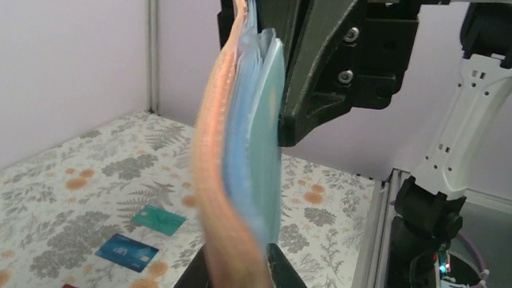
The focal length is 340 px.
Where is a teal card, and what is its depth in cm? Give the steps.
Pixel: (153, 217)
Endpoints: (138, 212), (178, 227)
Size in the image = sqrt((178 - 138)**2 + (227 - 212)**2) = 43 px
Physical size ~ 8.0 cm
Distance = focal length * physical size / size in the image = 340 * 8.0 / 43 = 63.3 cm
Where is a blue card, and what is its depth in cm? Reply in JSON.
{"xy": [123, 250], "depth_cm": 54.2}
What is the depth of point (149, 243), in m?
0.561
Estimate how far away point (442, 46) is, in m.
0.704
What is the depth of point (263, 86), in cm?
9.4
